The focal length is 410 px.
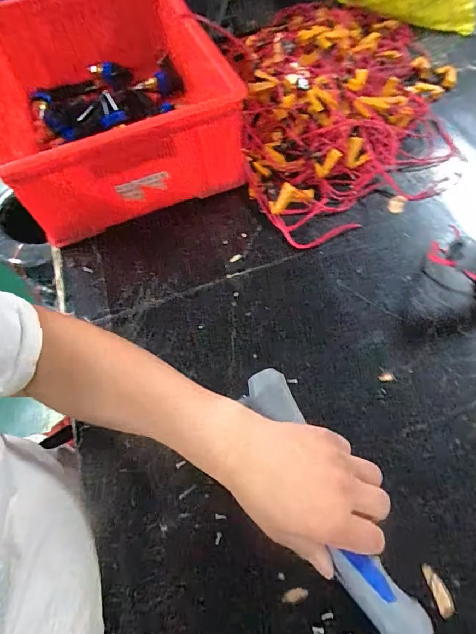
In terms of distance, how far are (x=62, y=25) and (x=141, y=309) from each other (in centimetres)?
51.1

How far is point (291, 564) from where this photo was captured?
1.224 ft

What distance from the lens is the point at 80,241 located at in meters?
0.563

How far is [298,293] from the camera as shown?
0.505 metres

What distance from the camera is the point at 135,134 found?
45.0 cm

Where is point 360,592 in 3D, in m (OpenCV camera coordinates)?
(0.092, 0.206, 0.321)

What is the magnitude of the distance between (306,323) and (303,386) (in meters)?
0.079

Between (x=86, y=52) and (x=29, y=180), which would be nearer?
(x=29, y=180)

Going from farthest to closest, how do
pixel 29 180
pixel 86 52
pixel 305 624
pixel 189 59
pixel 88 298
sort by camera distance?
1. pixel 86 52
2. pixel 189 59
3. pixel 88 298
4. pixel 29 180
5. pixel 305 624

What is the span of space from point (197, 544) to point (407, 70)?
744mm

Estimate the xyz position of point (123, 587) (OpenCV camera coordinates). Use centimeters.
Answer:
(-10.1, 23.7, 37.7)

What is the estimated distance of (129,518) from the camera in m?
0.403

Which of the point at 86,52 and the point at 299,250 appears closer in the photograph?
the point at 299,250

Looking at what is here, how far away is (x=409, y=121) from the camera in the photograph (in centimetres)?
60.2

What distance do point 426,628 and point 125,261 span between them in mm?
476

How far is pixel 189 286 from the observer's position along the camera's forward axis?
1.700 feet

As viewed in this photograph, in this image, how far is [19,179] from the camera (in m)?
0.467

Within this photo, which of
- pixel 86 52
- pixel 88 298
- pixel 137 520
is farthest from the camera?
pixel 86 52

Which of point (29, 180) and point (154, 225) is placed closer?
point (29, 180)

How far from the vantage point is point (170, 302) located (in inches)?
20.20

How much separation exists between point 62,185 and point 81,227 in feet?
0.249

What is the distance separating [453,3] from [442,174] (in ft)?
1.248

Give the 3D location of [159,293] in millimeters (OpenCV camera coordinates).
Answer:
(-98, -31, 519)
